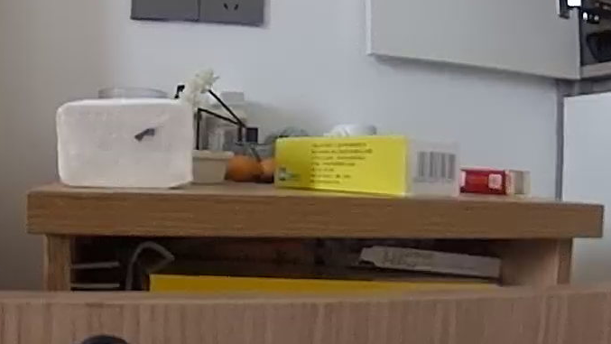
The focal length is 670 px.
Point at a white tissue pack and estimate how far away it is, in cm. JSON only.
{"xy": [110, 141], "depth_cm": 43.3}
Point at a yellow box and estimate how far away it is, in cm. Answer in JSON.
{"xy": [386, 165], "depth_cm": 43.6}
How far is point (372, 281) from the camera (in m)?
0.48
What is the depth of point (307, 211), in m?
0.40
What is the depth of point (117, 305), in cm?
22.1
